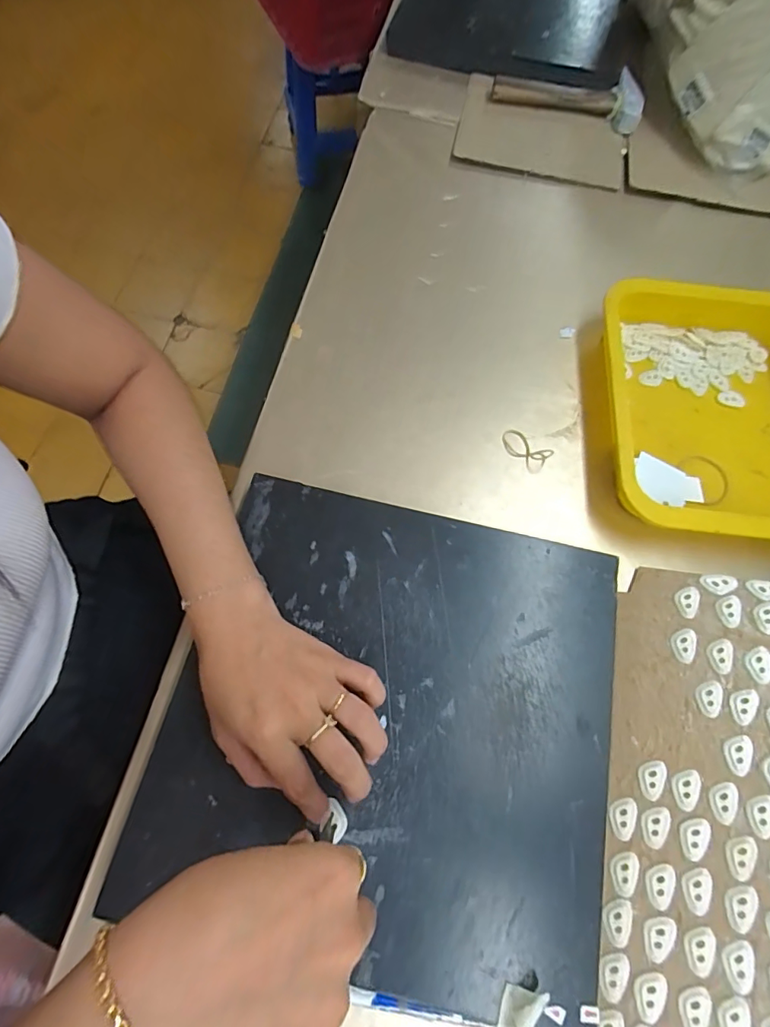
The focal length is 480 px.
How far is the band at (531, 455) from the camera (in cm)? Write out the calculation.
Edge pixels: (502, 434), (548, 460)
Physical span ≈ 4.8 cm
Span in pixels = √((548 - 502)² + (460 - 434)²) = 53 px
Depth = focal length · physical span / span in pixels = 480 · 4.8 / 53 = 43.5 cm
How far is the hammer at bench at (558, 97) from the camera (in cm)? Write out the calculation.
Edge pixels: (496, 77), (642, 116)
Physical span ≈ 19.0 cm
Span in pixels = √((642 - 496)² + (116 - 77)²) = 151 px
Depth = focal length · physical span / span in pixels = 480 · 19.0 / 151 = 60.4 cm
